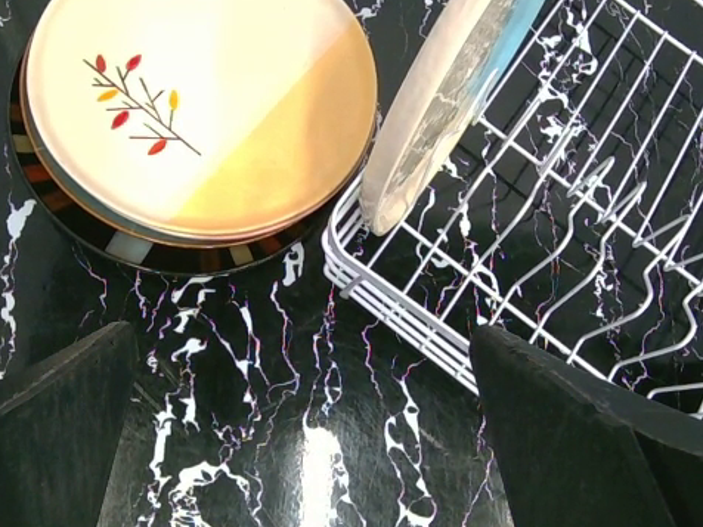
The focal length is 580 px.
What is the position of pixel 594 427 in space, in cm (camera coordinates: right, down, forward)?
(3.7, 2.5, 9.1)

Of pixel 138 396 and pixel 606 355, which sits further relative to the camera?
pixel 606 355

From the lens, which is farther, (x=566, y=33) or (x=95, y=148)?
(x=566, y=33)

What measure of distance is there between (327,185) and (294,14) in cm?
11.8

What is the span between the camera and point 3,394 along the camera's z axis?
0.09 m

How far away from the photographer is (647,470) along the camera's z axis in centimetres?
7.7

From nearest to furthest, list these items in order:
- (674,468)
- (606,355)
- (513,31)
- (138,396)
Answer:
1. (674,468)
2. (138,396)
3. (513,31)
4. (606,355)

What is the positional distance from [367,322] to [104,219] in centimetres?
18.1

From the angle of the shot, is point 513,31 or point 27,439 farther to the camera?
point 513,31

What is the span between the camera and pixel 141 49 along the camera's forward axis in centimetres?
34.1

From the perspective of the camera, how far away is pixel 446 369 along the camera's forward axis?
14.81 inches

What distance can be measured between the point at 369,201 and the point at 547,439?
198 mm

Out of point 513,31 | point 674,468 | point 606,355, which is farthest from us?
point 606,355

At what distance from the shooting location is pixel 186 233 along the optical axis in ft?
1.05

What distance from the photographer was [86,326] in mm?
346

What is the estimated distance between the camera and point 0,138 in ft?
1.18

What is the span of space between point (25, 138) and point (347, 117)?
196 mm

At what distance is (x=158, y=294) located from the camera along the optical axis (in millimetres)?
362

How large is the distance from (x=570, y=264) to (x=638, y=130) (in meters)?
0.14

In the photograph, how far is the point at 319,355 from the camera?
380mm

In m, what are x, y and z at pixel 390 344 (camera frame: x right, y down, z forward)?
(0.026, 0.055, 0.394)

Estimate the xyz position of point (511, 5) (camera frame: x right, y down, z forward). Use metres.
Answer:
(0.090, -0.146, 0.329)

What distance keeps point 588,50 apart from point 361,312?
12.34 inches
